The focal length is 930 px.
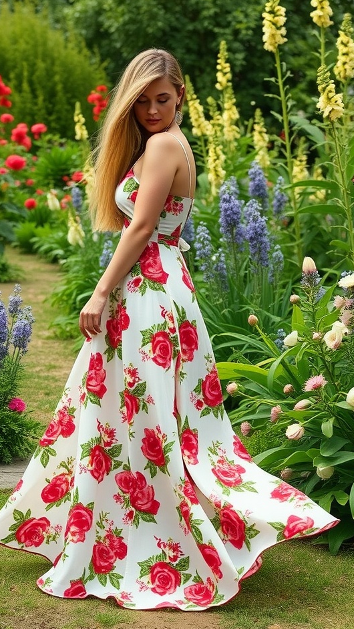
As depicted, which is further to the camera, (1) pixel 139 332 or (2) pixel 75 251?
(2) pixel 75 251

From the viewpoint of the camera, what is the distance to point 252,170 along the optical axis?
18.9 ft

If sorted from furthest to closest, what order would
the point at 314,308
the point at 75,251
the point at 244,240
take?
1. the point at 75,251
2. the point at 244,240
3. the point at 314,308

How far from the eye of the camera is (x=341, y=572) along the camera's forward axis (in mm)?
3323

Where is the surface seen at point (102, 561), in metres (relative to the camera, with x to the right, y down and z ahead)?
(-0.25, 0.83, 3.13)

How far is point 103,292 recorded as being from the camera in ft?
10.3

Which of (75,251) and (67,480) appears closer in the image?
(67,480)

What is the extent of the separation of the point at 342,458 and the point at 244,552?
61 cm

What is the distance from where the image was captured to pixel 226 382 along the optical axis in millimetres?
4699

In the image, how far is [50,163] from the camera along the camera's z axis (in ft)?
38.9

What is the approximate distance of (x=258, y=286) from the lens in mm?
5235

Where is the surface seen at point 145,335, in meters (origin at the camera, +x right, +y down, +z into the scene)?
(-0.10, 0.07, 3.14)

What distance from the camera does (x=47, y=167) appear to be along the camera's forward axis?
11862 millimetres

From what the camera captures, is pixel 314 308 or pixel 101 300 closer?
pixel 101 300

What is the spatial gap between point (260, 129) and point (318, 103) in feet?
7.58

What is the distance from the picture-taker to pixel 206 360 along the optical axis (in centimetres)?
330

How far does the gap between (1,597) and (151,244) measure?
1293 mm

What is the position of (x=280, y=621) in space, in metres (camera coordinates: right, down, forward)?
(0.33, 0.97, 2.95)

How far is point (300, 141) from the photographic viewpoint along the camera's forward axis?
7205mm

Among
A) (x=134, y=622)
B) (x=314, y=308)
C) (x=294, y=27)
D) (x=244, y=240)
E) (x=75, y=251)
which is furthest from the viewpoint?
(x=294, y=27)

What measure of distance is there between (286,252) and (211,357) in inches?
115

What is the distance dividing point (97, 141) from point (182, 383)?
0.98m

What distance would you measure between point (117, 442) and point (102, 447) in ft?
0.18
